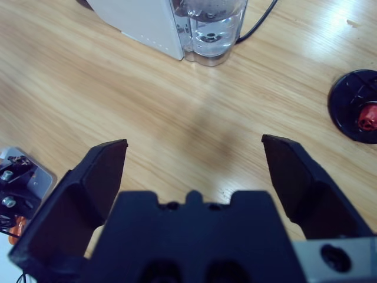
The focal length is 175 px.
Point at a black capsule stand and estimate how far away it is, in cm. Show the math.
Pixel: (353, 106)
Endpoints: (352, 72), (352, 139)
Span in the image = 139 − 72 = 67 px
True span ≈ 9.9 cm
Depth = focal length × true span ÷ span in the image = 175 × 9.9 ÷ 67 = 25.9 cm
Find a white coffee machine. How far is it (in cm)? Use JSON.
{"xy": [146, 17], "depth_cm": 22.7}
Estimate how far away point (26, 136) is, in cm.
30.6
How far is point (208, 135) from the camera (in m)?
0.271
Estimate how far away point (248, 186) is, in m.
0.255
